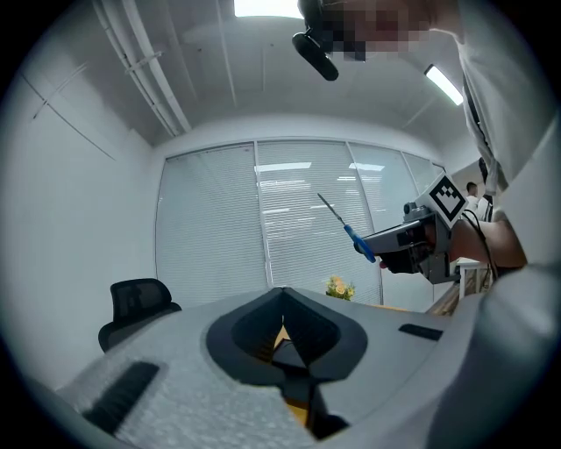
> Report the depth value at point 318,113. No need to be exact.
138 cm
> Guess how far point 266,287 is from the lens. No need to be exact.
102 cm
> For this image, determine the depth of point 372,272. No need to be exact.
111 cm
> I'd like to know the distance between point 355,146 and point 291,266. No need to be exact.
155 cm
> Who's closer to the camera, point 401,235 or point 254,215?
point 401,235
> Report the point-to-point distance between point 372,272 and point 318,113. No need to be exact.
197 cm
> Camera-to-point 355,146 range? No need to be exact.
134 cm
